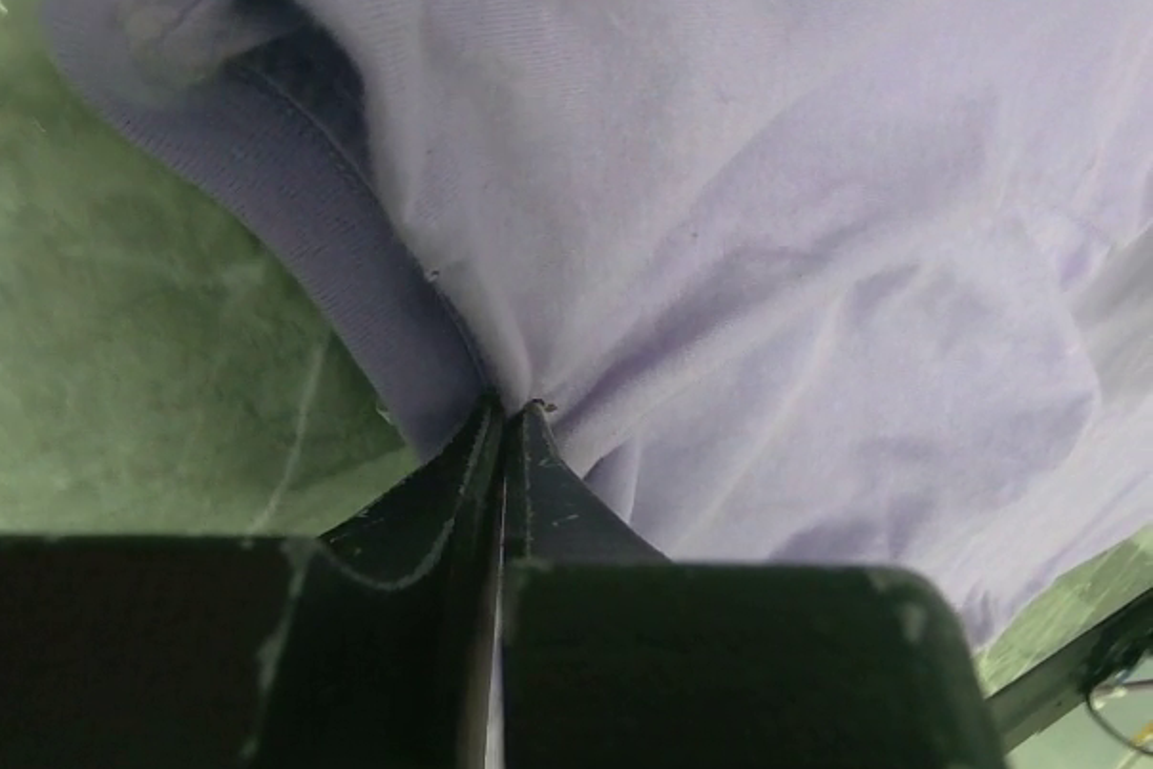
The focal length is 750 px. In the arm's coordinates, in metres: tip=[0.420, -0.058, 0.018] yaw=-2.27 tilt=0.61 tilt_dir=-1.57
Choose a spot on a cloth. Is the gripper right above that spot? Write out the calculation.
Cloth: at (733, 208)
Where the gripper would land: (506, 412)
Offset right in the image ≈ 0.054 m
Offset up in the image ≈ 0.034 m
Image right, in the arm's axes = (cos(yaw), sin(yaw)) = (cos(-2.27), sin(-2.27)) = (-0.644, -0.765)
Image up, in the arm's axes = (-sin(yaw), cos(yaw)) = (0.765, -0.644)
Move = offset right × image right + offset up × image up = 0.054 × (-0.644, -0.765) + 0.034 × (0.765, -0.644) = (-0.009, -0.063) m
Goal = tip + move = (0.420, -0.058) + (-0.009, -0.063) = (0.411, -0.121) m
Distance to move = √((-0.009)² + (-0.063)²) = 0.064 m
Lined up (within 0.02 m)? 0.064 ≥ 0.02, so no
